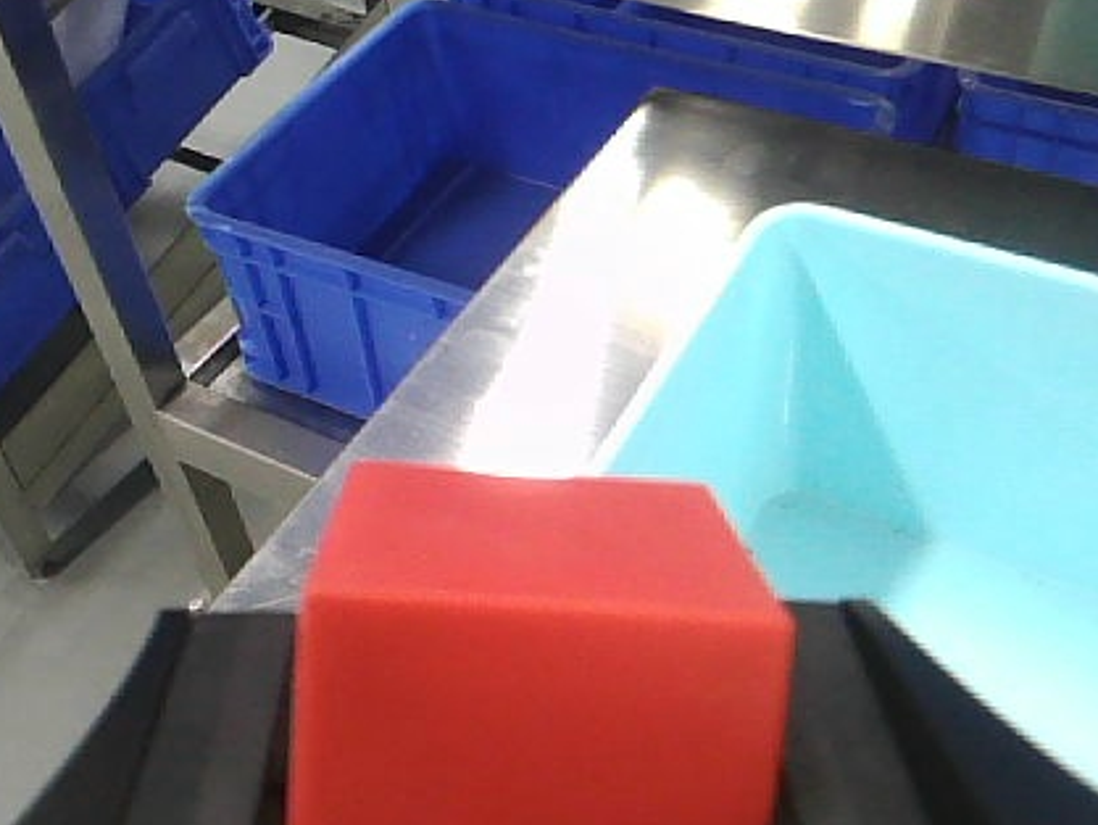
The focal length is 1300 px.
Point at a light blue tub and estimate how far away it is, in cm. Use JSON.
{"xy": [1038, 465], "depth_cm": 33.1}
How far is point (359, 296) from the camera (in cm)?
87.3
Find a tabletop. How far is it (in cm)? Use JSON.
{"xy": [577, 333], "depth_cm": 43.9}
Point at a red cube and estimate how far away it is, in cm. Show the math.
Pixel: (538, 739)
Edges: (292, 734), (780, 765)
Size in the image = √((780 − 292)² + (765 − 734)²) = 489 px
Real size ≈ 3.4 cm
Depth = focal length × real size ÷ size in the image = 1300 × 3.4 ÷ 489 = 9.0 cm
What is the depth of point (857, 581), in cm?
37.1
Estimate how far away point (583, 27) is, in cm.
102.7
